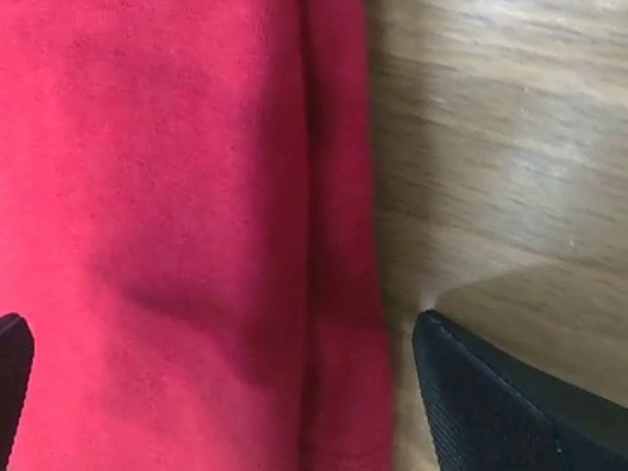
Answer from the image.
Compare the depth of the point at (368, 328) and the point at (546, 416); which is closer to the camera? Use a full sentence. Of the two, the point at (368, 328) and the point at (546, 416), the one nearest the camera is the point at (546, 416).
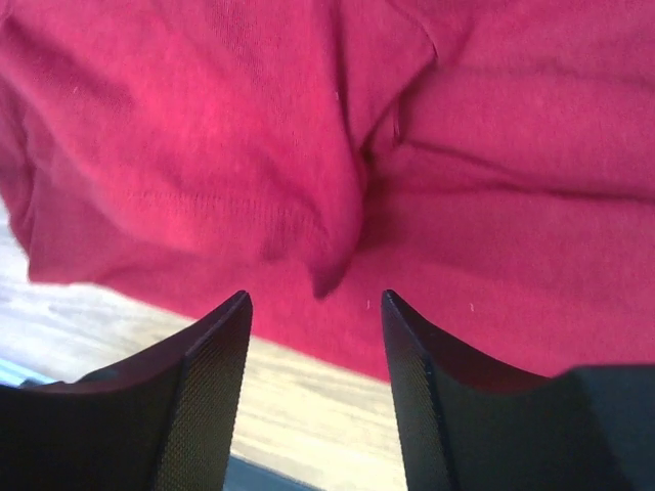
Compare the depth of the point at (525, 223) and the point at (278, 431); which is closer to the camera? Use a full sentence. Of the two, the point at (525, 223) and the point at (278, 431), the one nearest the camera is the point at (525, 223).
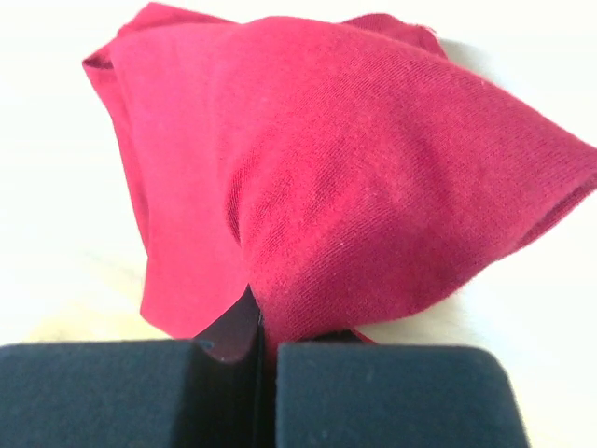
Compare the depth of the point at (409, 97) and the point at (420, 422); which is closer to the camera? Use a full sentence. Of the two, the point at (409, 97) and the point at (420, 422), the one nearest the camera is the point at (420, 422).
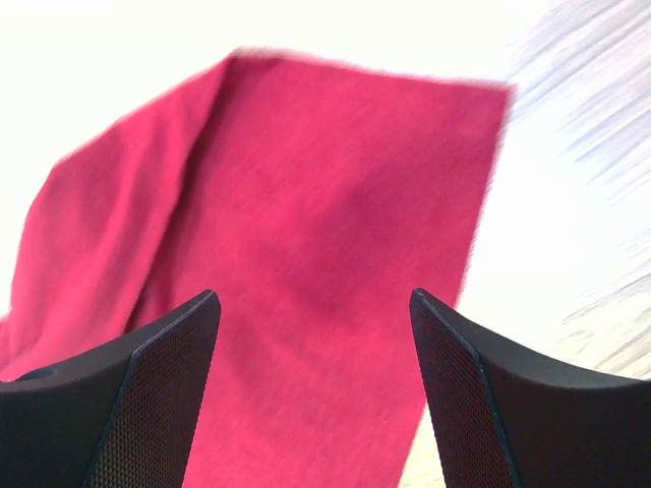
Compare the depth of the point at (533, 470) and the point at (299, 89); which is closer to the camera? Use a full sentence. Of the two, the point at (533, 470) and the point at (299, 89), the one nearest the camera is the point at (533, 470).
